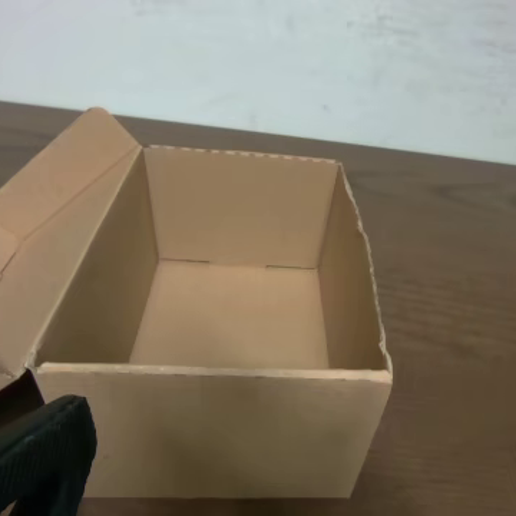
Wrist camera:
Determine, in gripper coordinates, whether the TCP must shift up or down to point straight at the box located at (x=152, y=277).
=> To aim directly at the box located at (x=152, y=277), the end effector must shift, in its own frame, down.
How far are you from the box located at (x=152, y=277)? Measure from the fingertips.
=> The fingertips are 27.9 centimeters from the box located at (x=152, y=277).
